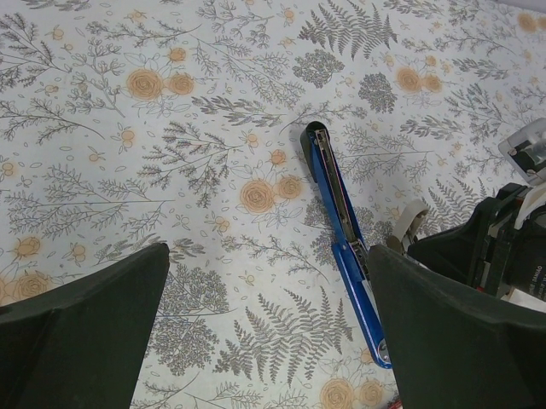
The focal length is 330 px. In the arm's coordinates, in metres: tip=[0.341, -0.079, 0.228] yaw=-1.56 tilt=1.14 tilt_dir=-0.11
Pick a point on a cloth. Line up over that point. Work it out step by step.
Cloth: pixel (154, 115)
Going straight down, the gripper lands at: (219, 274)
Error right in the picture ≈ -0.080 m
Error up in the picture ≈ 0.175 m
Picture right, in the arm's axes = (cos(yaw), sin(yaw)) = (cos(-1.56), sin(-1.56)) = (0.011, -1.000)
Picture up, in the arm's axes = (-sin(yaw), cos(yaw)) = (1.000, 0.011)
Move = error right * picture right + error up * picture up = -0.080 * (0.011, -1.000) + 0.175 * (1.000, 0.011) = (0.174, 0.082) m
Target = tip + move = (0.341, -0.079) + (0.174, 0.082) = (0.515, 0.003) m
Distance to move = sqrt(0.174^2 + 0.082^2) = 0.192 m
Lined up before the move (within 0.02 m)? 0.192 >= 0.02, so no
